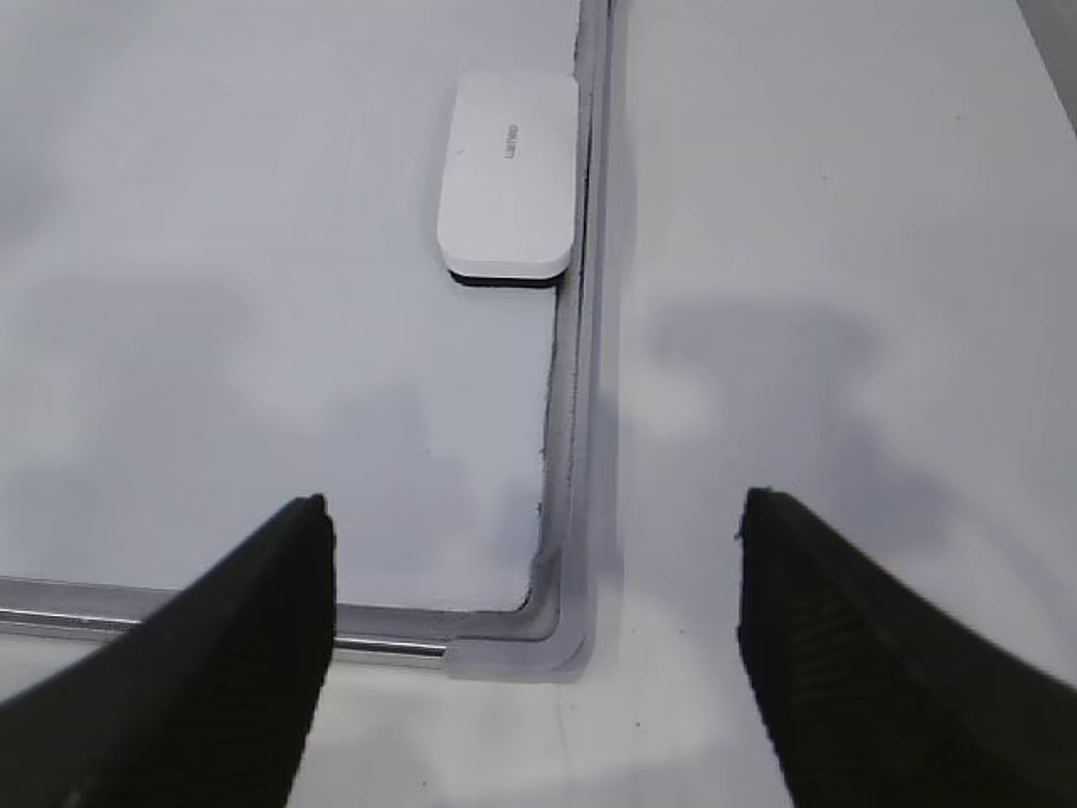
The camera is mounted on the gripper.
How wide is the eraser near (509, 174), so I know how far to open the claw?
approximately 0.062 m
